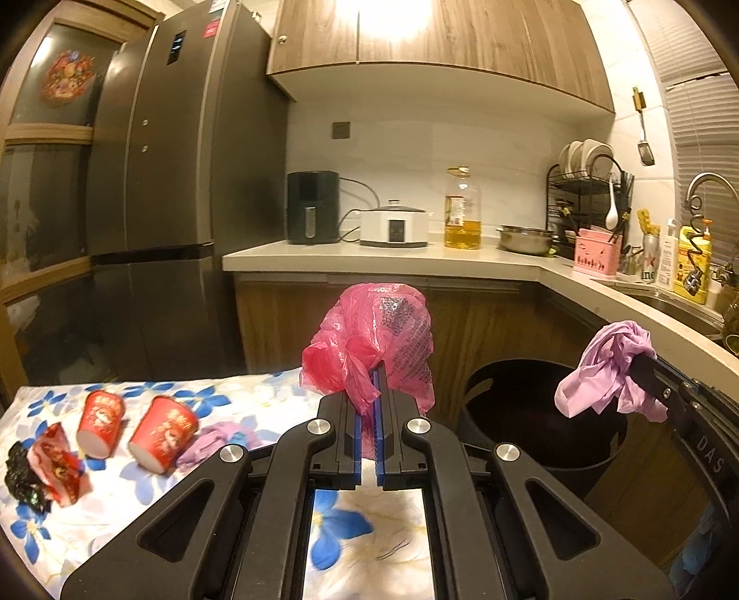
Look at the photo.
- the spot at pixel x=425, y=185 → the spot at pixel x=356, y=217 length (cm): 36
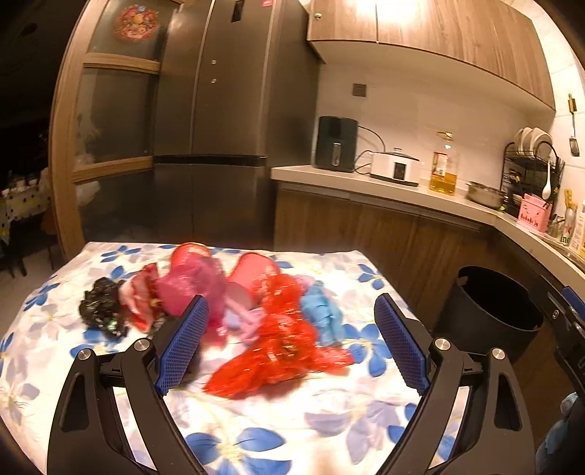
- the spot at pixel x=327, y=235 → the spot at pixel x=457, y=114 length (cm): 116
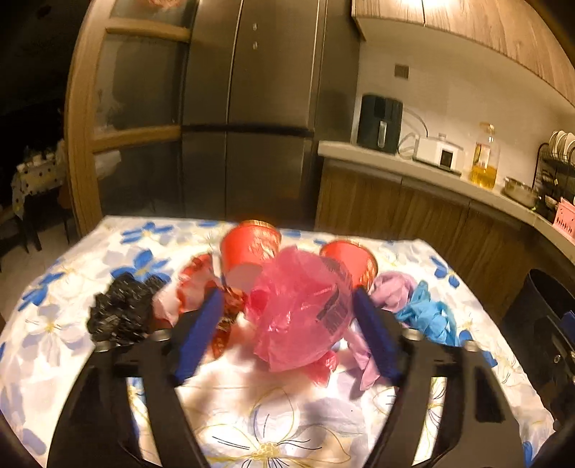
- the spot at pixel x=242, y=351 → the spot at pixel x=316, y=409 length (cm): 8
